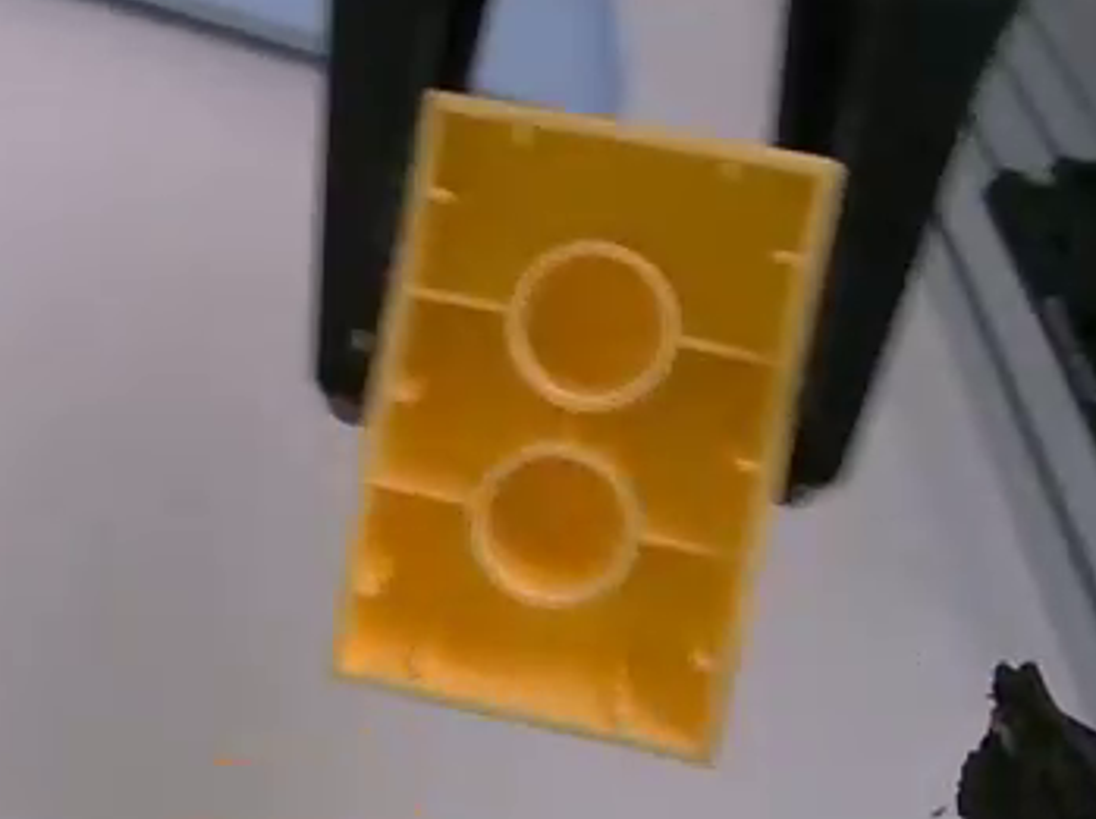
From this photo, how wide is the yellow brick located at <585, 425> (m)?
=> Just about 0.03 m.
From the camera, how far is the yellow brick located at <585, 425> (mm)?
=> Somewhere near 98 mm.
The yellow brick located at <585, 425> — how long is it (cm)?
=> It measures roughly 5 cm.
